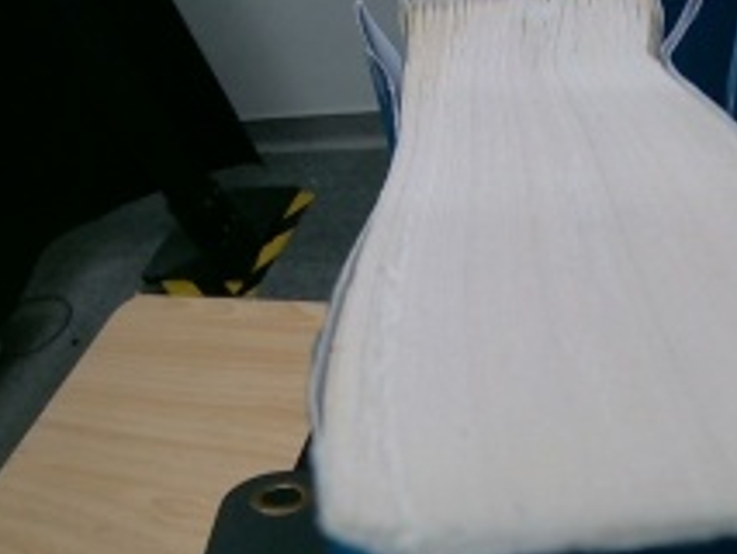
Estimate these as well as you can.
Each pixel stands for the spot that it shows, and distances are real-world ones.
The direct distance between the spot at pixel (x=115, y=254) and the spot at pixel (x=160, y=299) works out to 1321 mm.
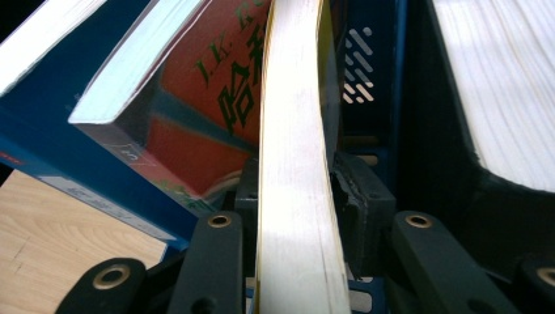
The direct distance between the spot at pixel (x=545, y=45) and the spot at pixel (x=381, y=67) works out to 171 mm.
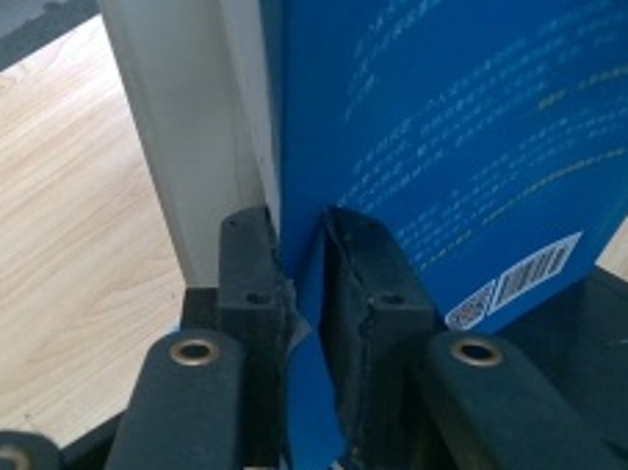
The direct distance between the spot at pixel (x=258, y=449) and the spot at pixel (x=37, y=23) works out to 1650 mm.
